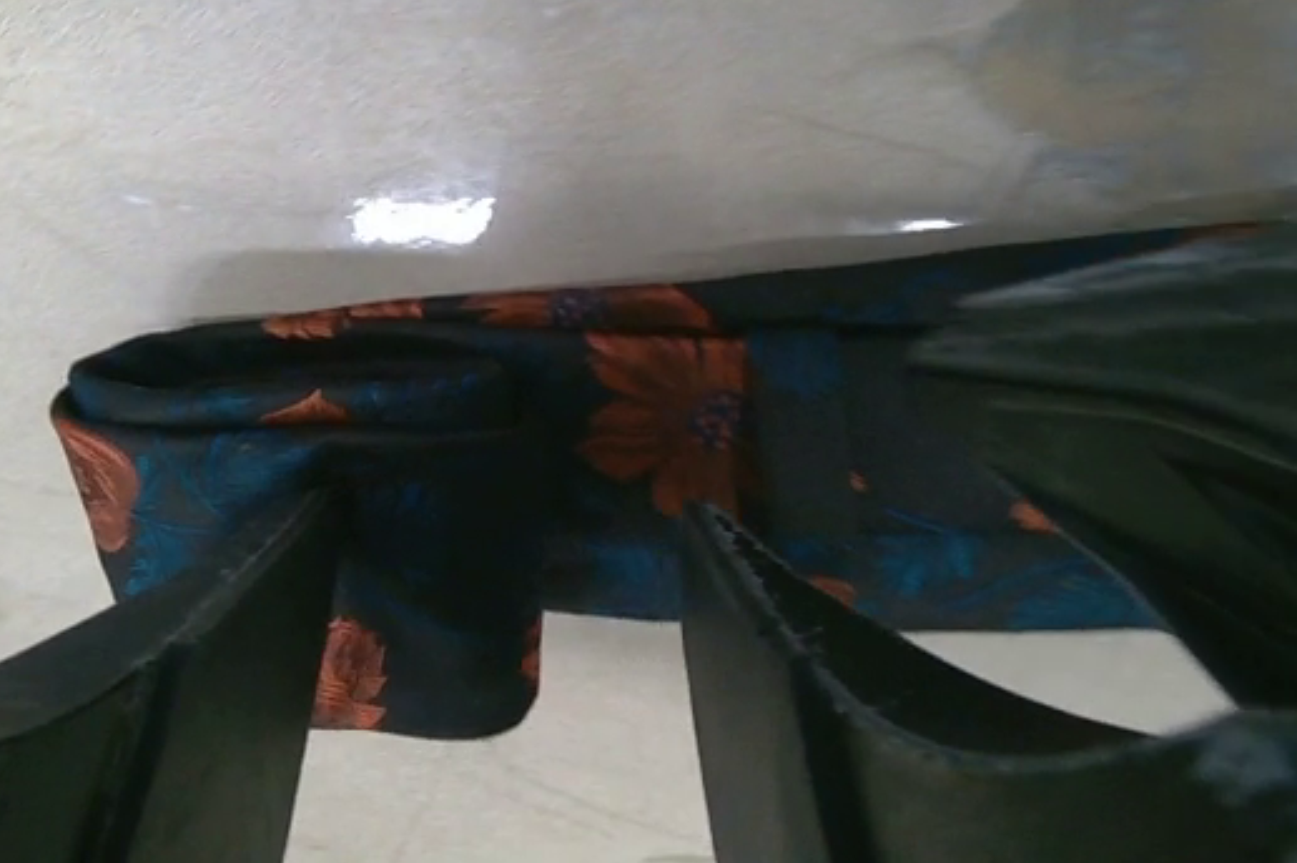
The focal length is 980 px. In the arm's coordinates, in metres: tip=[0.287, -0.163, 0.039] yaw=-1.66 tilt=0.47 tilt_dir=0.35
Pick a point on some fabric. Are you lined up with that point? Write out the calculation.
Fabric: pixel (518, 442)
Spot straight below the gripper: (504, 518)
Offset right in the image: about 0.003 m
Offset up in the image: about 0.014 m
Image right, in the arm's axes = (cos(yaw), sin(yaw)) = (cos(-1.66), sin(-1.66)) = (-0.089, -0.996)
Image up, in the arm's axes = (-sin(yaw), cos(yaw)) = (0.996, -0.089)
Move = offset right * image right + offset up * image up = 0.003 * (-0.089, -0.996) + 0.014 * (0.996, -0.089) = (0.014, -0.004) m
Target = tip + move = (0.287, -0.163) + (0.014, -0.004) = (0.301, -0.167) m
Distance to move = sqrt(0.014^2 + (-0.004)^2) = 0.015 m
Lined up (within 0.02 m)? 0.015 < 0.02, so yes
